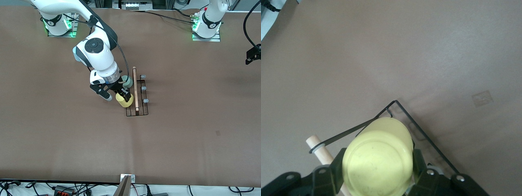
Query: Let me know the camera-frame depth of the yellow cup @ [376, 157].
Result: approximately 12.8 centimetres
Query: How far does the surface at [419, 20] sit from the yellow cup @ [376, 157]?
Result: approximately 27.4 centimetres
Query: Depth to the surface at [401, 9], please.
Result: approximately 31.4 centimetres
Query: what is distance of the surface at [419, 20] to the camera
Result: approximately 30.4 centimetres
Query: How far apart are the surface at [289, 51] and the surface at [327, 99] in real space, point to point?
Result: approximately 17.1 centimetres
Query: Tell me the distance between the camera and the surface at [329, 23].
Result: approximately 36.8 centimetres
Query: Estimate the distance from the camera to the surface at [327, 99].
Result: approximately 38.8 centimetres
